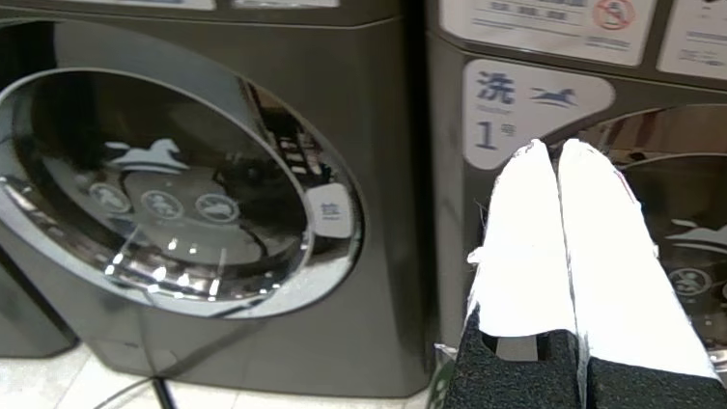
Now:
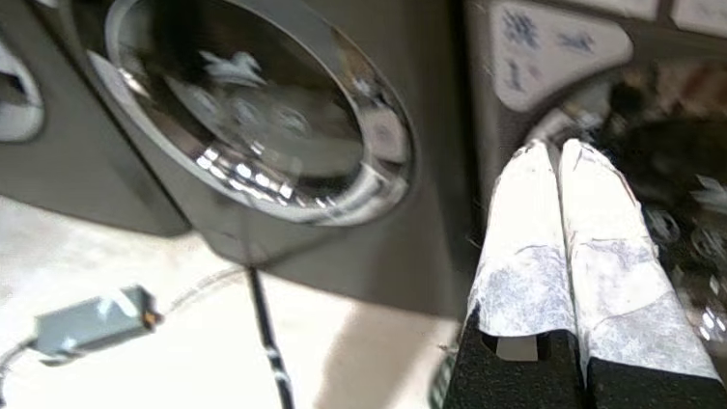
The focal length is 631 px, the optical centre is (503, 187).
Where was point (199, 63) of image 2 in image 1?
[100, 153]
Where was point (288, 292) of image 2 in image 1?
[204, 400]
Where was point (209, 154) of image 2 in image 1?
[116, 257]
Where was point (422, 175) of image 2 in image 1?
[370, 248]
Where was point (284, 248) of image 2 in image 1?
[197, 349]
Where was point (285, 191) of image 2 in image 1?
[213, 288]
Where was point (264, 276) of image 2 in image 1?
[173, 385]
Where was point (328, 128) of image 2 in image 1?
[262, 211]
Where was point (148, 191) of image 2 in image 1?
[14, 305]
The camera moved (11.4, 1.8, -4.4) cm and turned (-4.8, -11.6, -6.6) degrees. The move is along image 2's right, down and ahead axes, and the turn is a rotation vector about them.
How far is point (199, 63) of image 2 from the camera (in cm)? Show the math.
In image 1: (100, 153)
Lens distortion: small
Corrected for the turn = (100, 153) rotated by (4.8, 11.6, 6.6) degrees = (267, 70)
Parallax in x = 267 − 199 = 68 px
Pixels from centre = 267 − 503 = -236 px
Depth = (focal length × move right − pixels from centre × move ahead) / parallax = (631 × 11.4 − (-236) × (-4.4)) / 68 = (7193.4 − 1038.4) / 68 = 6155 / 68 = 90.5 cm
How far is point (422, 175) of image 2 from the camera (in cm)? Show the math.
In image 1: (370, 248)
Lens distortion: small
Corrected for the turn = (370, 248) rotated by (4.8, 11.6, 6.6) degrees = (497, 186)
Parallax in x = 497 − 422 = 75 px
Pixels from centre = 497 − 503 = -6 px
Depth = (focal length × move right − pixels from centre × move ahead) / parallax = (631 × 11.4 − (-6) × (-4.4)) / 75 = (7193.4 − 26.4) / 75 = 7167 / 75 = 95.6 cm
